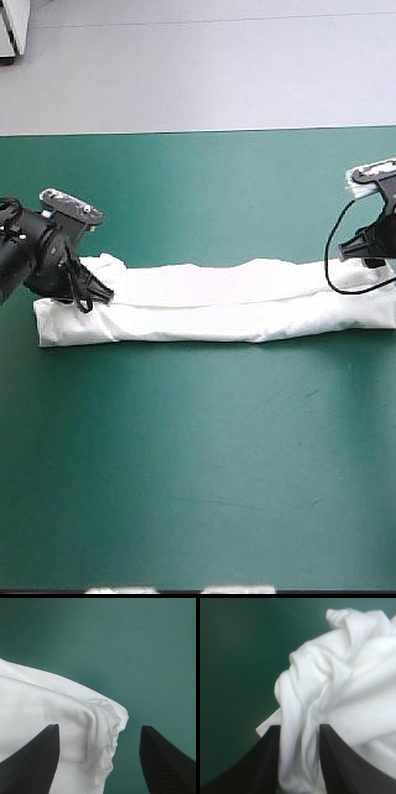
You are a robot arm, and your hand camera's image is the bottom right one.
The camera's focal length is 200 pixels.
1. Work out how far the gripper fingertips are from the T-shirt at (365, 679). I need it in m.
around 0.056 metres
